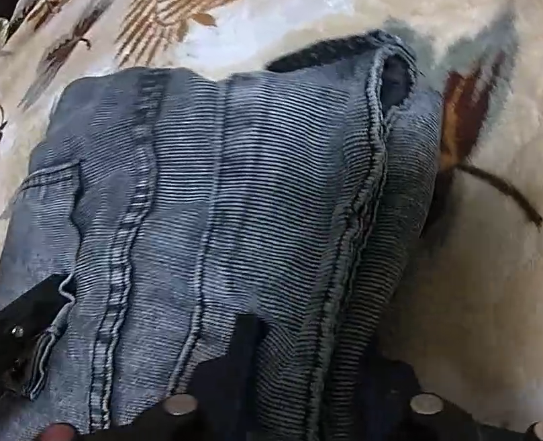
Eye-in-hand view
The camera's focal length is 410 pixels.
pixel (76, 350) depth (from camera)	0.147 meters
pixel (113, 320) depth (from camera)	0.139 meters
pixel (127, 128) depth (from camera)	0.160 meters
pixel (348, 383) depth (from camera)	0.107 meters
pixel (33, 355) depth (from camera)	0.158 meters
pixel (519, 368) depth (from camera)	0.096 meters
